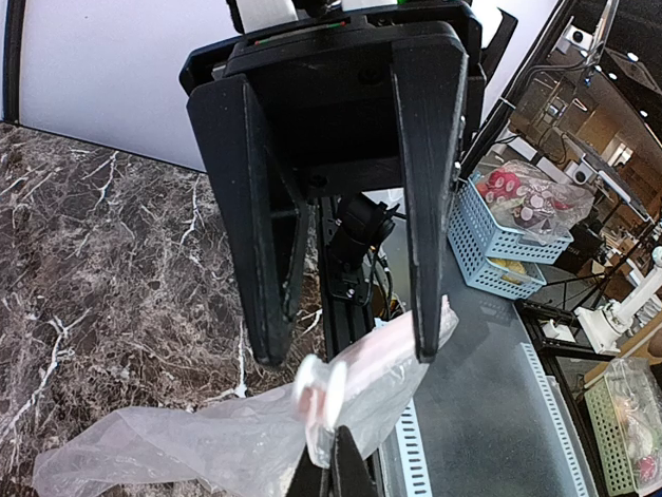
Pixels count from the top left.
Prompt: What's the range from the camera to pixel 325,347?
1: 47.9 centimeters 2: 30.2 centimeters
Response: 1

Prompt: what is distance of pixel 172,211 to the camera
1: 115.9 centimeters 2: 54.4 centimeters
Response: 2

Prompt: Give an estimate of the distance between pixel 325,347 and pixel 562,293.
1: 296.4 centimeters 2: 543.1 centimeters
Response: 1

